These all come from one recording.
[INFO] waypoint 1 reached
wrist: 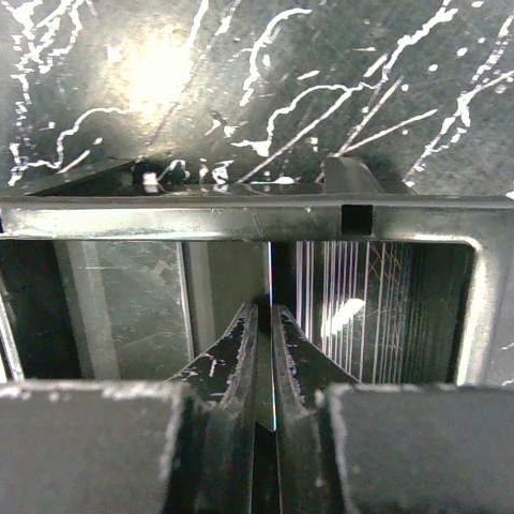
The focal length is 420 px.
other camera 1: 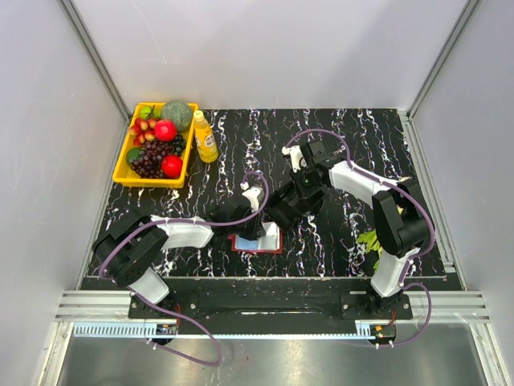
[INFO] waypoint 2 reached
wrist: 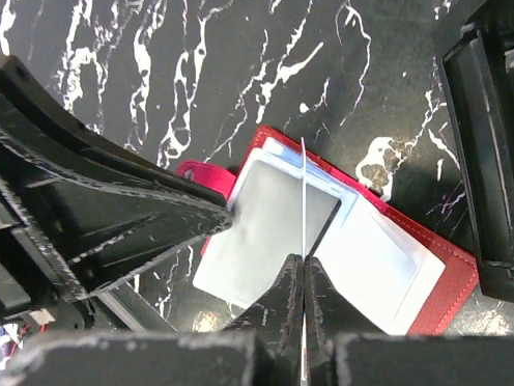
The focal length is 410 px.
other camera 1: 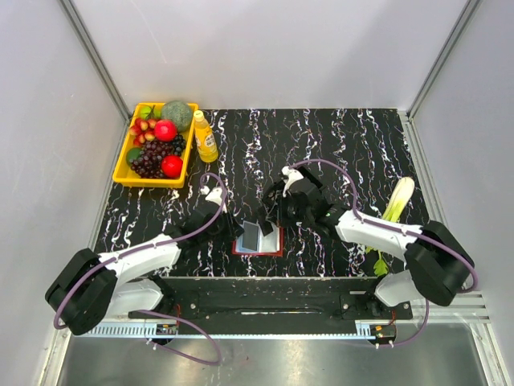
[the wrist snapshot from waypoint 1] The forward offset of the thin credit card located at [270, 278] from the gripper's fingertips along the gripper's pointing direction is 3 cm.
